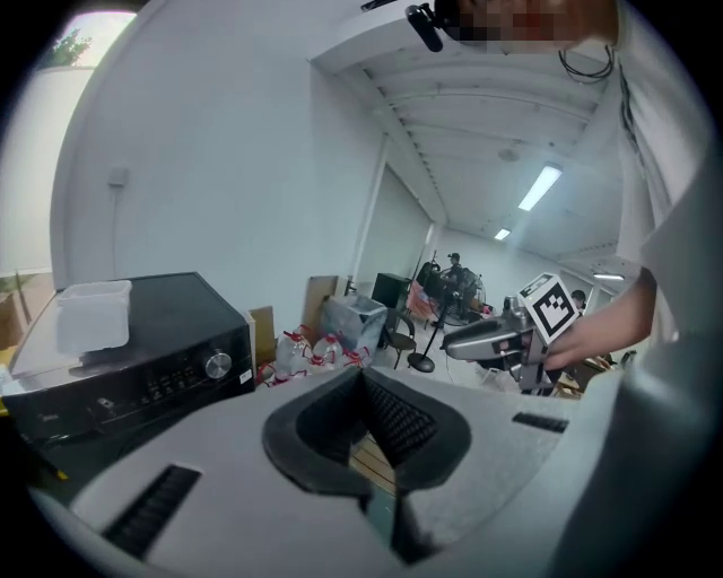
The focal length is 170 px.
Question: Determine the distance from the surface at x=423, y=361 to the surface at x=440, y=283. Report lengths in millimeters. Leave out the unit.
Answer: 2111

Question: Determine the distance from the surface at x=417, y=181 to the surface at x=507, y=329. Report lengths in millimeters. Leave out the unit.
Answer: 3370

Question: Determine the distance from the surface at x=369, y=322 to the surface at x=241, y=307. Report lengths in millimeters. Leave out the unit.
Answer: 1075

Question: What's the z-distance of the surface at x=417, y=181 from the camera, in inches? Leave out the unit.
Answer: 110.4

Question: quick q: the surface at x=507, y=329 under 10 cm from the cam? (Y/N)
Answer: N

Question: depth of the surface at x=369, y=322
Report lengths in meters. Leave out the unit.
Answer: 1.578

